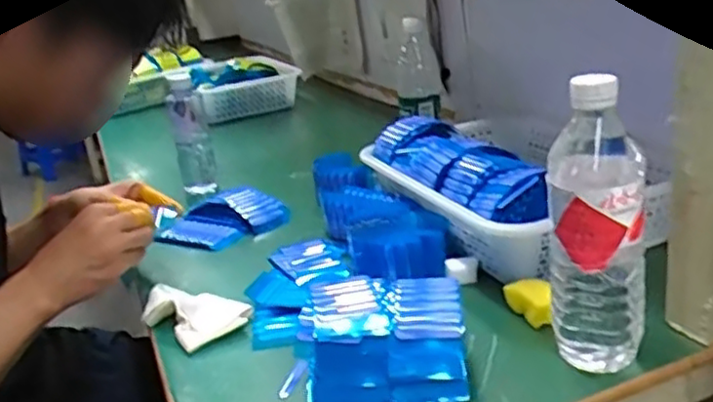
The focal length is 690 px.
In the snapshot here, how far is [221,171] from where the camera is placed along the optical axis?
3.796ft

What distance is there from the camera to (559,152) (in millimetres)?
519

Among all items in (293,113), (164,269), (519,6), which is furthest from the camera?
(293,113)

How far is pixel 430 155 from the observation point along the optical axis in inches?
32.18

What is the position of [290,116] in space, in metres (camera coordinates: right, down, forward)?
(-0.162, -0.206, 1.680)

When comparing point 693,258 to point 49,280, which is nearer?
point 693,258

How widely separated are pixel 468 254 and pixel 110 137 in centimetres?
129.9

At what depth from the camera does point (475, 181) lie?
28.79 inches

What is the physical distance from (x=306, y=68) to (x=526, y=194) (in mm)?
1166

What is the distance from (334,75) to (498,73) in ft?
2.441

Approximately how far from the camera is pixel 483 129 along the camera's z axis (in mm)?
1003

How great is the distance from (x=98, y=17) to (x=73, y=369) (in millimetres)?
458

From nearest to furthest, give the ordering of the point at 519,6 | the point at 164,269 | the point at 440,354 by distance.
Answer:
1. the point at 440,354
2. the point at 164,269
3. the point at 519,6

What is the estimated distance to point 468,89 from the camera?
1.207m

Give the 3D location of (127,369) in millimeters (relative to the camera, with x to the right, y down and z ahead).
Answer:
(-255, 187, 766)

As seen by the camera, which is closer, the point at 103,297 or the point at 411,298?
the point at 411,298

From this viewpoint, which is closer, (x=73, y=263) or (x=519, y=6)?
(x=73, y=263)

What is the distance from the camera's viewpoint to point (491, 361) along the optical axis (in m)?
0.575

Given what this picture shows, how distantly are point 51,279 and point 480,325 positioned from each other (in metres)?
0.398

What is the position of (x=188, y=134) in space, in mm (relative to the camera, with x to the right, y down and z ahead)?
(-260, -104, 1069)

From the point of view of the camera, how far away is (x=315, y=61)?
174.9 cm

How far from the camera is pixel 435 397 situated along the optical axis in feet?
1.744

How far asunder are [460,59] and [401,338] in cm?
76.6
